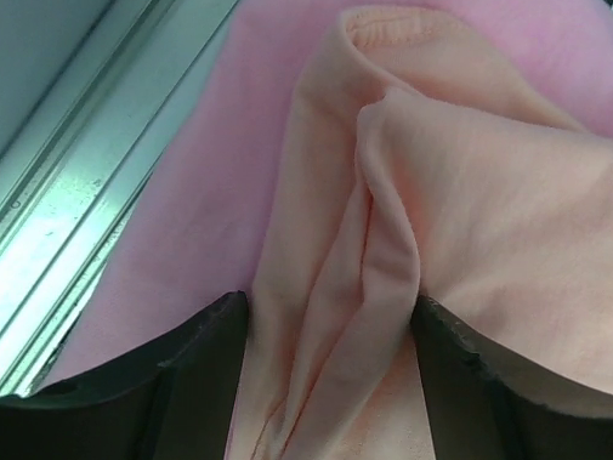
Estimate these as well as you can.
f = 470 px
Prompt: Is it more than 0.08 m from the camera to the spot at pixel (12, 239)? Write 1 for yes and 0 for no.
Response: 1

Prompt: Report the depth value at the spot at pixel (399, 174). Roughly is fine.
Response: 0.13 m

Prompt: Estimate depth: the spot at pixel (199, 237). Roughly is fine.
Response: 0.14 m

Prompt: Need to know the nearer one: the spot at pixel (563, 339) or the spot at pixel (55, 131).
Response: the spot at pixel (563, 339)

Prompt: Give me the depth of the spot at pixel (306, 364). Roughly is fine.
Response: 0.13 m

